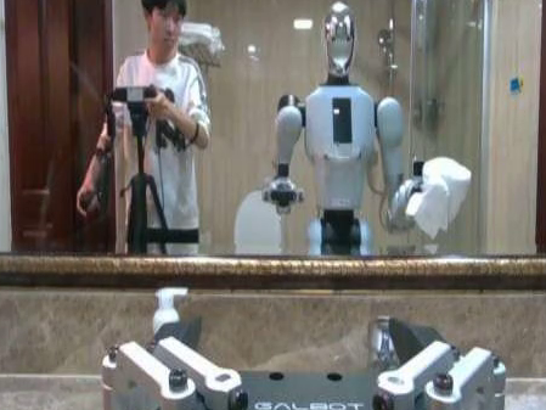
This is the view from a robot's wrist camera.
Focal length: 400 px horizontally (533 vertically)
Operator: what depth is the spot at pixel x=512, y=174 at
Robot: Approximately 2.151 m.
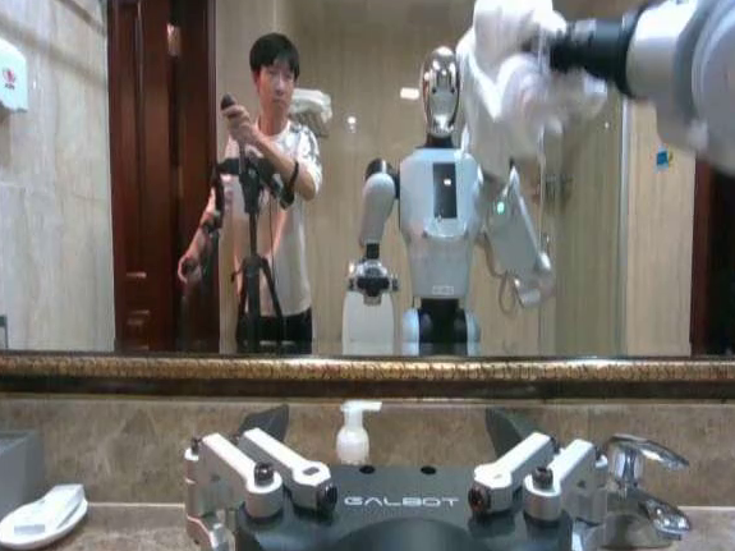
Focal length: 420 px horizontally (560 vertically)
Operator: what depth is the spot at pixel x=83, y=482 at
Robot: Approximately 0.648 m.
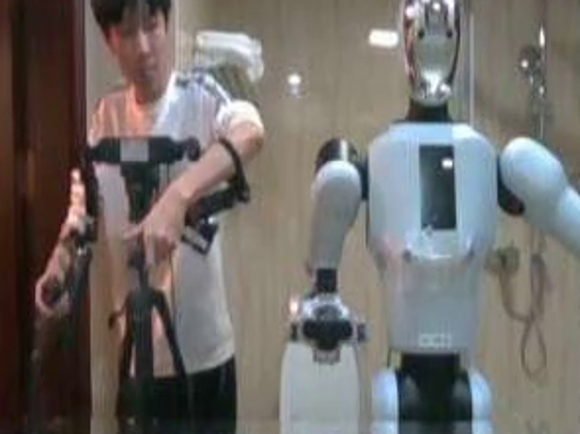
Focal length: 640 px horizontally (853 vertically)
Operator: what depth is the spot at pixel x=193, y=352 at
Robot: Approximately 1.765 m.
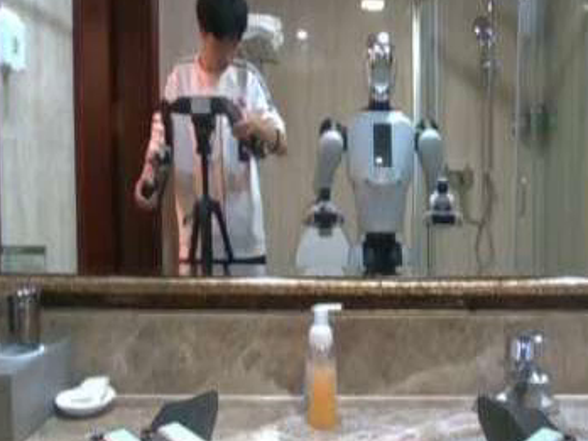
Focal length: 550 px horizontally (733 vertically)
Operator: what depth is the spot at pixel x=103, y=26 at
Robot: Approximately 2.421 m.
